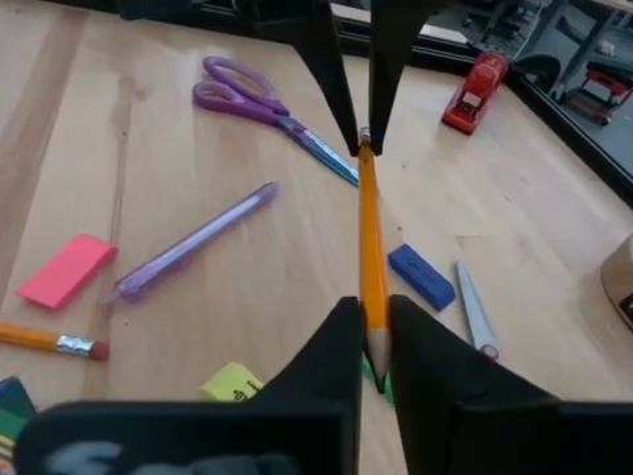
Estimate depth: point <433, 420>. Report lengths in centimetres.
Its depth is about 6.6cm.
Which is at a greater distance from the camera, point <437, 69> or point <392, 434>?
It would be point <437, 69>.
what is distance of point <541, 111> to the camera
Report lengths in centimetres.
55.0cm, roughly.
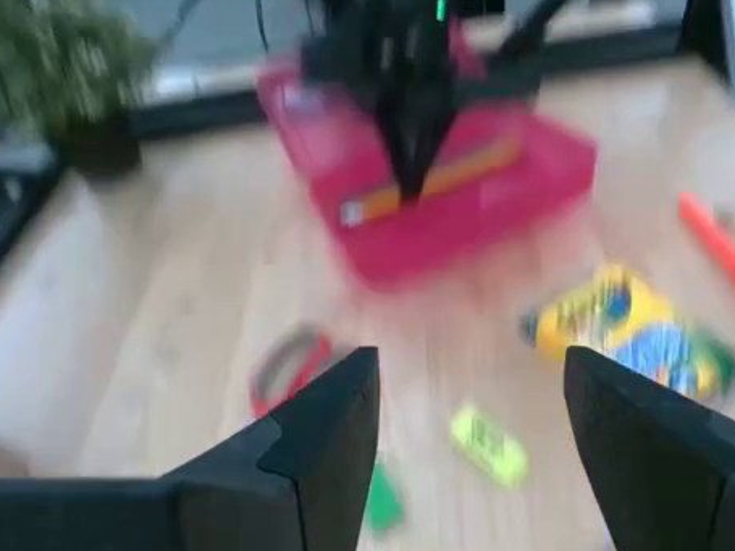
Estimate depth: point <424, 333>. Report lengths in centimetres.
Its depth is about 36.7cm.
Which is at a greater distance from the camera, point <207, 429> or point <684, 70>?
It would be point <684, 70>.
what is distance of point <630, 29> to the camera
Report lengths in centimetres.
57.5cm, roughly.
